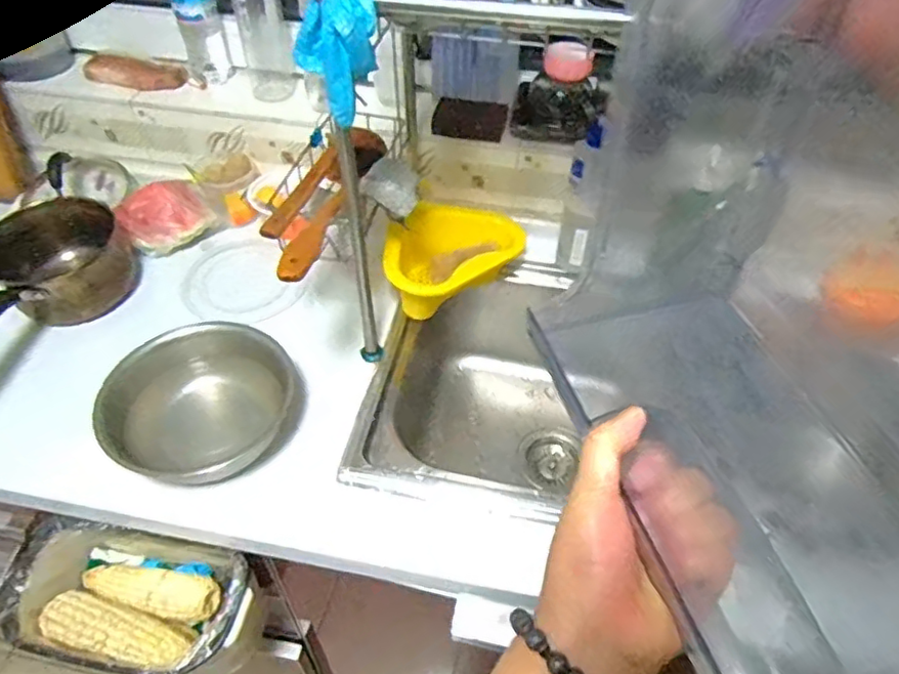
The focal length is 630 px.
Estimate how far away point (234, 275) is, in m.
0.926
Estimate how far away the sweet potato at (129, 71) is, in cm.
100.2
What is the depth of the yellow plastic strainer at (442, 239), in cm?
90.7
